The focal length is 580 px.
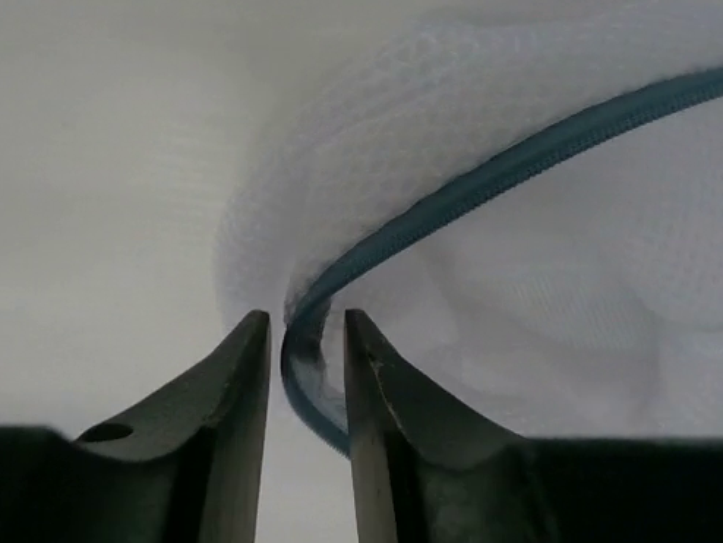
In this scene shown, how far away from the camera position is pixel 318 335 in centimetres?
17.8

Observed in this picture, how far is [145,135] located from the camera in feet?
0.513

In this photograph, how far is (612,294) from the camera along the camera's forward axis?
0.192 metres

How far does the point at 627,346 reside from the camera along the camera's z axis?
0.681ft

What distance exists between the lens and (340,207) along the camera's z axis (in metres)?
0.163

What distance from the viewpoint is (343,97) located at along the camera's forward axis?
0.481ft

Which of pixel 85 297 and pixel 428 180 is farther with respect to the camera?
pixel 85 297

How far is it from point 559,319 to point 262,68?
127 mm

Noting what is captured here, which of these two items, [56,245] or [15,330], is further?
[15,330]

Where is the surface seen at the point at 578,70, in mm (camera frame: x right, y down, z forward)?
(53, -49, 142)

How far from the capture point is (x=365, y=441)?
95 millimetres

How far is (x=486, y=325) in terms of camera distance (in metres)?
0.200

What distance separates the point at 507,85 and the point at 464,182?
0.028 m

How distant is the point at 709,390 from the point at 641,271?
0.064 metres

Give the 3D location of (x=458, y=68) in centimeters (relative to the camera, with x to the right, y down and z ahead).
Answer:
(2.4, -5.0, 14.1)

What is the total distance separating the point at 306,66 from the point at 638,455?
13.1 cm

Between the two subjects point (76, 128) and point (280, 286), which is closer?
point (76, 128)

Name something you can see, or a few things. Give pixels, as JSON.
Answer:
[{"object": "white mesh laundry bag", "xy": [553, 270]}]
